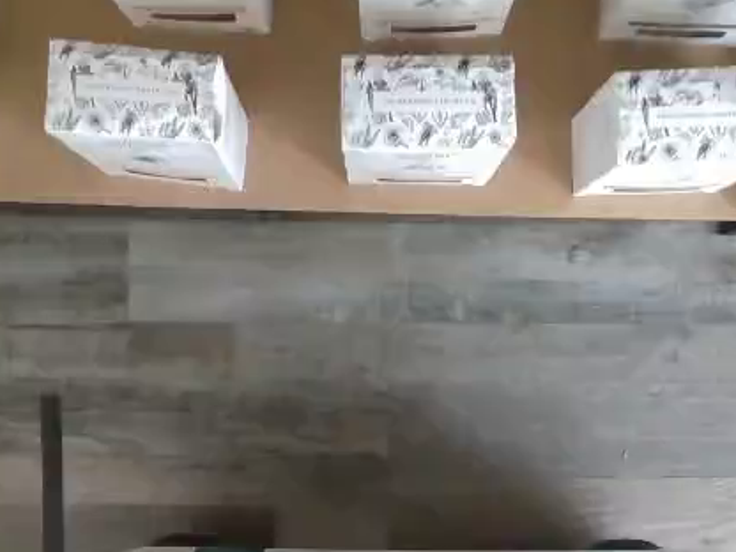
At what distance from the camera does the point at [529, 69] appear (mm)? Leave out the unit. 932
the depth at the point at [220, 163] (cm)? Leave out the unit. 82.0
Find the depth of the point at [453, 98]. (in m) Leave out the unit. 0.752
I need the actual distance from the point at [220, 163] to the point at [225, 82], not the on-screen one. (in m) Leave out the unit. 0.070
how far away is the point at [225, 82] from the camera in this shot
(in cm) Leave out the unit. 77.5
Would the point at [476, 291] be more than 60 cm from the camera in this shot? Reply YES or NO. YES
